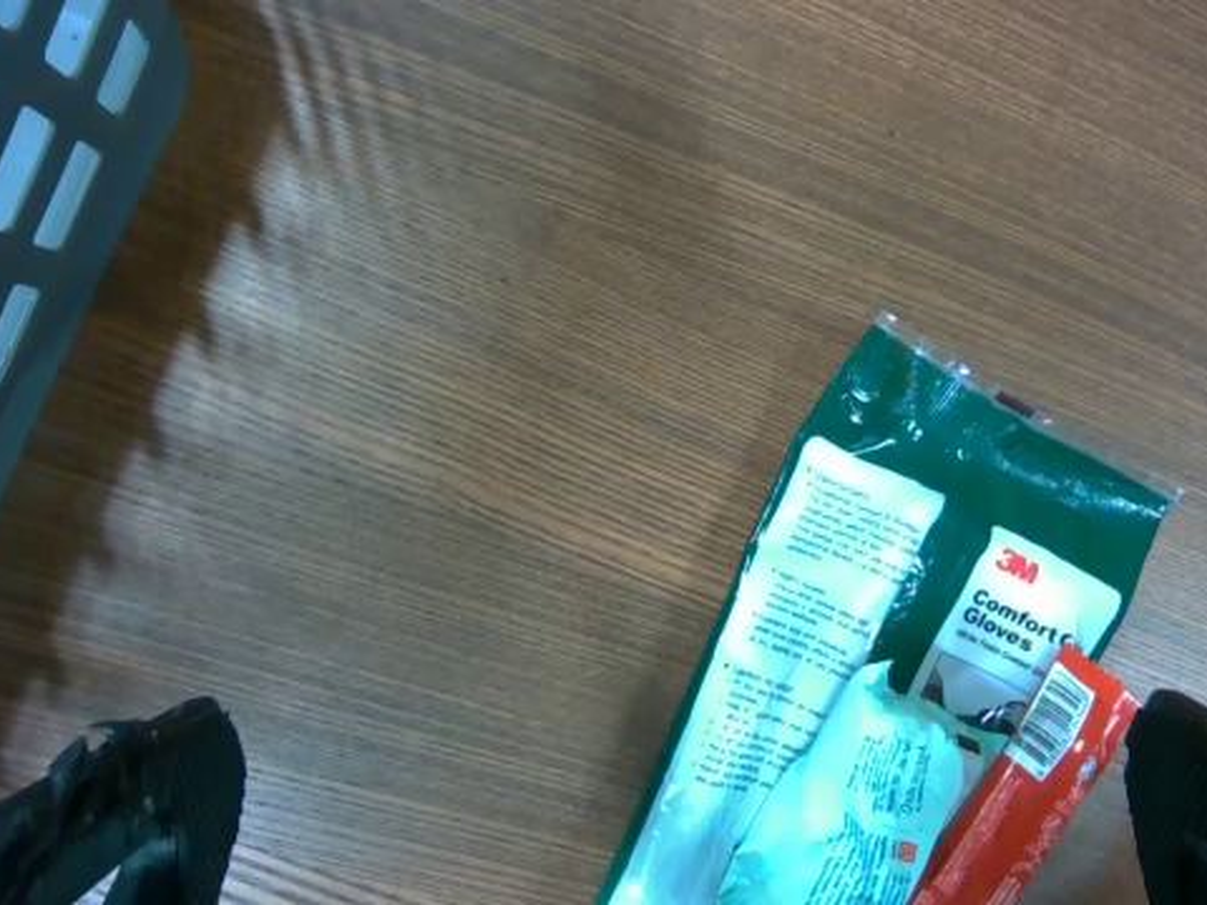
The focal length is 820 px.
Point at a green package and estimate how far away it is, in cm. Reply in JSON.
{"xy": [949, 544], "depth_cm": 27.2}
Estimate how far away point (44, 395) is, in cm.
23.8
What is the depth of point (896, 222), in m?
0.284
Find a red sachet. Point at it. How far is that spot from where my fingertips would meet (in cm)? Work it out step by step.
Where the fingertips would meet: pixel (696, 743), depth ~ 9.5 cm
Red sachet: pixel (999, 838), depth ~ 23.7 cm
Forward = object depth - fingertip depth = 23.7 - 9.5 = 14.2 cm
Right of the fingertips ~ 8.7 cm
Down from the fingertips ~ 7.8 cm
Total distance = sqrt(forward**2 + right**2 + down**2) = sqrt(14.2**2 + 8.7**2 + 7.8**2) = 18.4 cm
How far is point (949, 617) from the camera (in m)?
0.273
